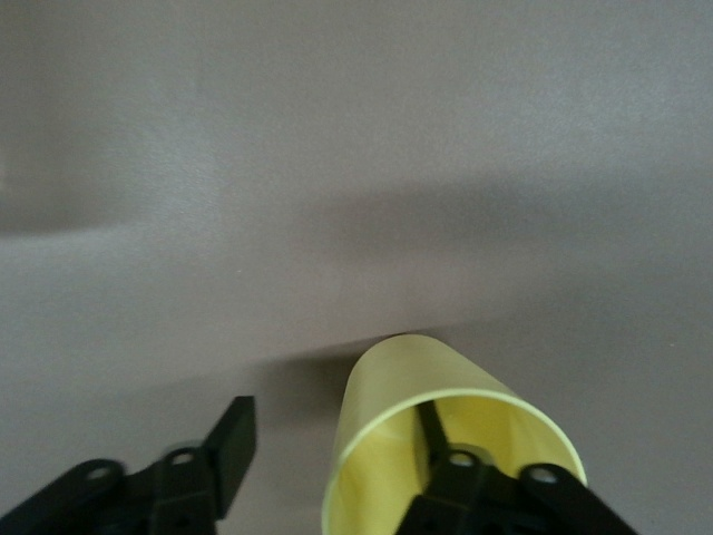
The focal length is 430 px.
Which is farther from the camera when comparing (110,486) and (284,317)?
(284,317)

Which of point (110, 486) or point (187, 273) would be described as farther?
point (187, 273)

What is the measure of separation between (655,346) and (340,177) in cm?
17.0

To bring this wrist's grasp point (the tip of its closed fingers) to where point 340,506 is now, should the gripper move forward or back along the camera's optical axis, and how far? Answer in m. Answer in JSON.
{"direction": "back", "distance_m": 0.036}

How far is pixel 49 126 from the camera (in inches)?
6.82

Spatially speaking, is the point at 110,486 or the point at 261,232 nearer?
the point at 110,486

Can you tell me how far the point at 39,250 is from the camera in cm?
18.1

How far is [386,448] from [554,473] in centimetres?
9.6

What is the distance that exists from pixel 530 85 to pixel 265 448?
201 mm

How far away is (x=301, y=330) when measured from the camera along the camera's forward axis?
0.635 ft

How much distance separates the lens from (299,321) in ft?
0.633

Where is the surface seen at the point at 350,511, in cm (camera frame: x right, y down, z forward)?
(-0.3, 7.7, 13.8)

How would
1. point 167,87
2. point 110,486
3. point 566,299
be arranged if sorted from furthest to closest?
1. point 566,299
2. point 167,87
3. point 110,486

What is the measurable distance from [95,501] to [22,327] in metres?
0.125

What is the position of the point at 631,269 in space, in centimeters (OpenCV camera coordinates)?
(12.6, -0.1, 19.9)

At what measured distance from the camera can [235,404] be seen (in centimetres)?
15.0

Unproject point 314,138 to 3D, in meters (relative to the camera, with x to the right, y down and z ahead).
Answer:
(-0.019, -0.056, 0.181)

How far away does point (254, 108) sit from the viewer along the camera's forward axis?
6.98 inches

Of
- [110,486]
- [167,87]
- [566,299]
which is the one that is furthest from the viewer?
[566,299]

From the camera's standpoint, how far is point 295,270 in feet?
0.620

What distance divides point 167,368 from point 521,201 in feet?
0.572

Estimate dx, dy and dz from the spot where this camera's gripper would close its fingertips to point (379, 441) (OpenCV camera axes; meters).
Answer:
(0.019, 0.013, 0.026)

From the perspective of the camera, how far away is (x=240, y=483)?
5.54 inches

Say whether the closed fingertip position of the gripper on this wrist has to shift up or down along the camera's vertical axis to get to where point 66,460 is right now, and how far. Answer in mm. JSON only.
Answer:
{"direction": "down", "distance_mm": 24}

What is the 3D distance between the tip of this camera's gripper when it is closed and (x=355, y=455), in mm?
18

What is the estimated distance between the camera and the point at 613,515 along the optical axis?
92mm

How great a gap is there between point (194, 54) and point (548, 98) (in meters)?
0.149
